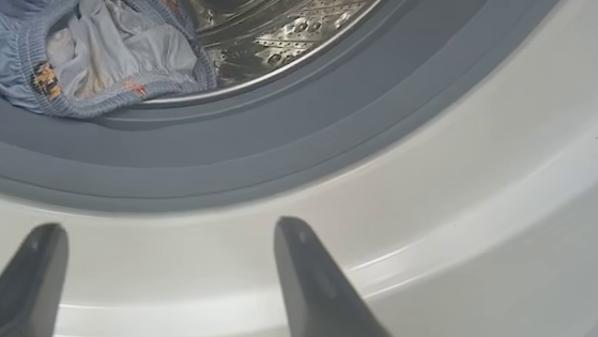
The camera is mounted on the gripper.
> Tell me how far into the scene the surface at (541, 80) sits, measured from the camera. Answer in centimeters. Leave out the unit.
23.2
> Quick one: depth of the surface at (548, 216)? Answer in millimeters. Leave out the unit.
262
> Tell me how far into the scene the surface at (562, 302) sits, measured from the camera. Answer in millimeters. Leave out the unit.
323
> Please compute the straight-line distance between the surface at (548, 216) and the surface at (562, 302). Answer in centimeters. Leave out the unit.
8.5
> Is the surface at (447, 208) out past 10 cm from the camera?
Yes
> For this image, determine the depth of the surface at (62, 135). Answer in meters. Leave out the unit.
0.218
